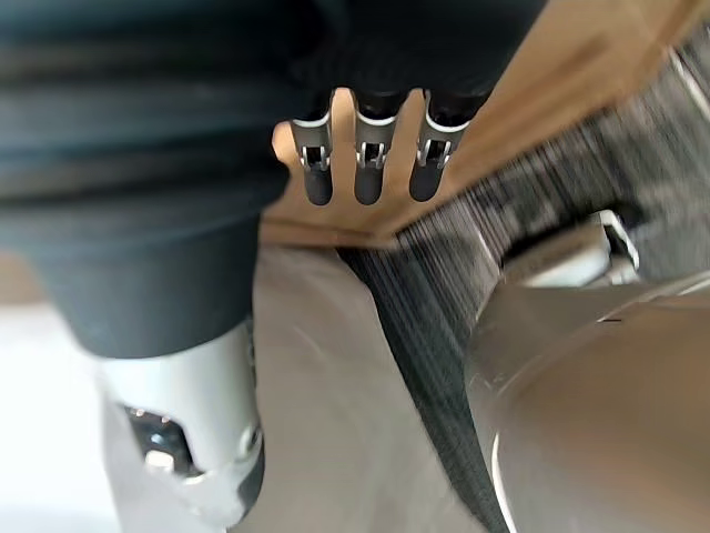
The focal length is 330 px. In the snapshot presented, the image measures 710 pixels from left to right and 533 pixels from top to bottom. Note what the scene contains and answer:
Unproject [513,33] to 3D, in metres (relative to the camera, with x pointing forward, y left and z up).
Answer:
(0.060, -0.030, 0.044)

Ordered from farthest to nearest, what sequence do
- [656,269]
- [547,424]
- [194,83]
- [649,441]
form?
[656,269] > [547,424] > [649,441] > [194,83]

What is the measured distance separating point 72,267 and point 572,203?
0.61 m

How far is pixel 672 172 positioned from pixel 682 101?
0.334 feet

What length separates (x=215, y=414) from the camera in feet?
0.26

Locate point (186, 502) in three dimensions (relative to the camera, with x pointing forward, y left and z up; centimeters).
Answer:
(8.8, 4.2, -5.9)

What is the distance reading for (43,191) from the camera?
46 mm

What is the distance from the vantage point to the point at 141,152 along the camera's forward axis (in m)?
0.05

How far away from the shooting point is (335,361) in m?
0.36

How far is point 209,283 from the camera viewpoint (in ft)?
0.21

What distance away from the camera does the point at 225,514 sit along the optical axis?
0.10 metres

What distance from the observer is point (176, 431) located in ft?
0.24

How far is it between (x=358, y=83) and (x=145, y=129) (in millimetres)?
36

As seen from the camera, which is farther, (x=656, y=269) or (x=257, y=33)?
(x=656, y=269)

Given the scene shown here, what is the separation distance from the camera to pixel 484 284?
564 mm

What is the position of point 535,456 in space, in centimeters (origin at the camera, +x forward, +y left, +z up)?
(15.2, -8.7, -8.2)

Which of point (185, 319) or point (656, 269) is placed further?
point (656, 269)

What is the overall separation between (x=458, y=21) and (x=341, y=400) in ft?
1.06

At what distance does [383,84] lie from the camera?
0.06 meters

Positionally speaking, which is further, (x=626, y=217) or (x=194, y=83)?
(x=626, y=217)

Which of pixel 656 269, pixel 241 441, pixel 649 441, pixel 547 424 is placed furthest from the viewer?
pixel 656 269

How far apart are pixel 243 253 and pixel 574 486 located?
0.499ft

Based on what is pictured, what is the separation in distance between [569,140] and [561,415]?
1.668 feet
